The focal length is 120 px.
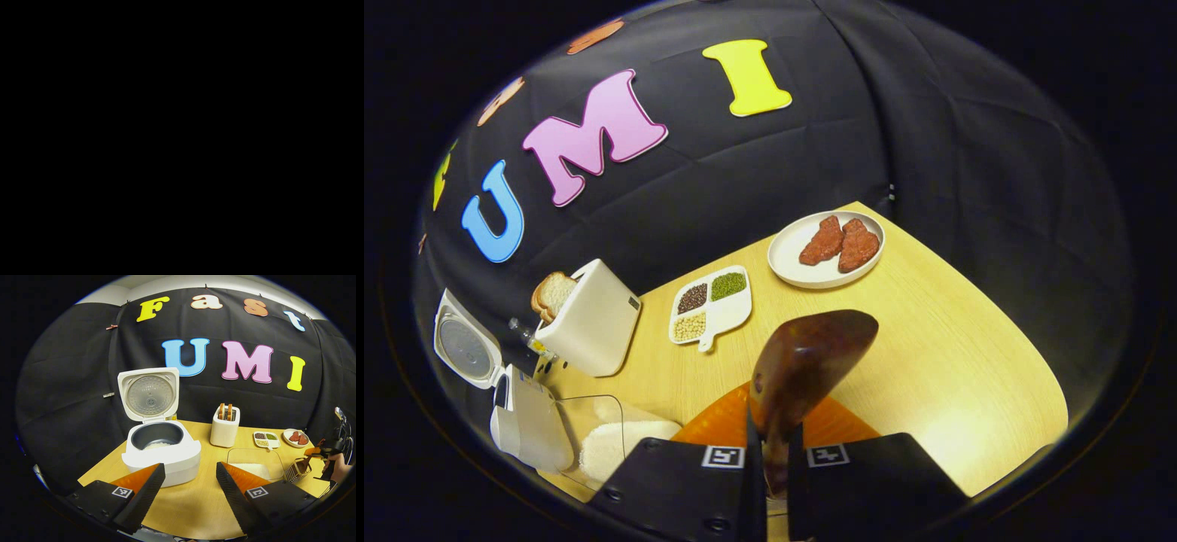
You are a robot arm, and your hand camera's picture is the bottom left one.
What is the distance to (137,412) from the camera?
1.614 feet

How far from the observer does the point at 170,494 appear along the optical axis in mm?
298

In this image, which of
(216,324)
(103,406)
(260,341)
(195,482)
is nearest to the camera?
(195,482)

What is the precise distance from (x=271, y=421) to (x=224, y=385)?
0.481 metres

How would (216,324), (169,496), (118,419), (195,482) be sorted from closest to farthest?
(169,496) → (195,482) → (216,324) → (118,419)

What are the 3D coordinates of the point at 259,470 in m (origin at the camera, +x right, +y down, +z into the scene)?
(0.327, 0.293, 0.335)

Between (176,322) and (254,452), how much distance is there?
105.5cm

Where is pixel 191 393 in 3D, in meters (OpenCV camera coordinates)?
(0.096, -0.116, 0.814)

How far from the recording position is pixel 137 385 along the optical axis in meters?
0.439

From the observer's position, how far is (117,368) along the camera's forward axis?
87.6 cm

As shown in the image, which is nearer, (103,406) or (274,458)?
(274,458)

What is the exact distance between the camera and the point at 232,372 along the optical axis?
26.50 inches

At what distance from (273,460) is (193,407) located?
0.644m

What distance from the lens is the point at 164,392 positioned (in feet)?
1.593

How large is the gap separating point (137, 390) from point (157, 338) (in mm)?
591

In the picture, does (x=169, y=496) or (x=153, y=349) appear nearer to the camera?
(x=169, y=496)

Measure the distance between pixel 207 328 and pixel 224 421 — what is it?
69.5 centimetres

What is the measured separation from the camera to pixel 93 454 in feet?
2.453

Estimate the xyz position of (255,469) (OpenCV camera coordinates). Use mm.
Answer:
(311, 284, 352)

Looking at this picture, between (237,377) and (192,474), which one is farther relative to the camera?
(237,377)

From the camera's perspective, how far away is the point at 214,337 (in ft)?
2.038

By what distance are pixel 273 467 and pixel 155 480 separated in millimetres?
535

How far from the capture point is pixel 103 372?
0.814 m
